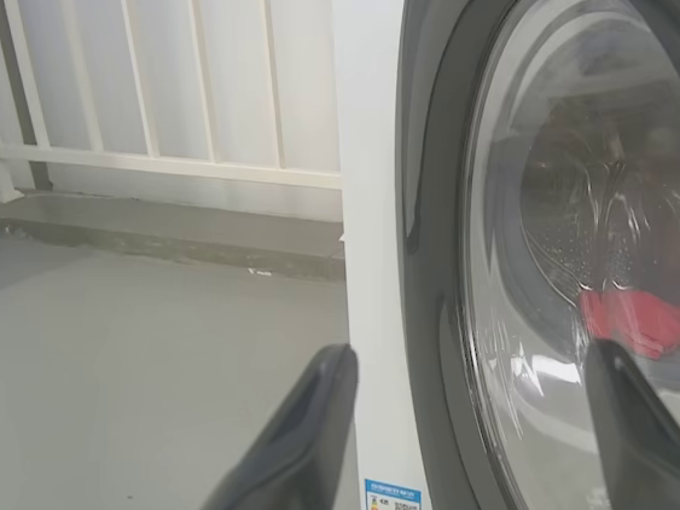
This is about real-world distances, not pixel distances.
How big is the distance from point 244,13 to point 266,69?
0.369ft

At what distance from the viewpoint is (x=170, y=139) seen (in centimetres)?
143.0

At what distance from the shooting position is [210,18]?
126.5 cm

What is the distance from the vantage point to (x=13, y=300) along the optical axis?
1466mm

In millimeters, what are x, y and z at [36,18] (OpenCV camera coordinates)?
(-646, -514, 1424)

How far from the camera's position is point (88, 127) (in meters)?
1.48

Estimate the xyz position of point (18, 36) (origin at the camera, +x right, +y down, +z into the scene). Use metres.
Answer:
(-0.692, -0.479, 1.444)

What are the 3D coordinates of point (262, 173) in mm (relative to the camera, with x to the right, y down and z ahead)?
(-161, -178, 1360)

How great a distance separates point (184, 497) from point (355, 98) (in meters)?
0.60

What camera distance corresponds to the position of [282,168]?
4.414 ft

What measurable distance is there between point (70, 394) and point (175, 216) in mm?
559

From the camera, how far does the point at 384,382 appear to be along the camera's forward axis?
585 mm

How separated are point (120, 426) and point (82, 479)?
0.11 m

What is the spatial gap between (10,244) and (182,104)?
0.70 meters

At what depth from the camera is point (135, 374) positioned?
1.13 metres

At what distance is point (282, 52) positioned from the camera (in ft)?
4.07

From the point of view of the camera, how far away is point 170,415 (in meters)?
1.01

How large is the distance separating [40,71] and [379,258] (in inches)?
49.33
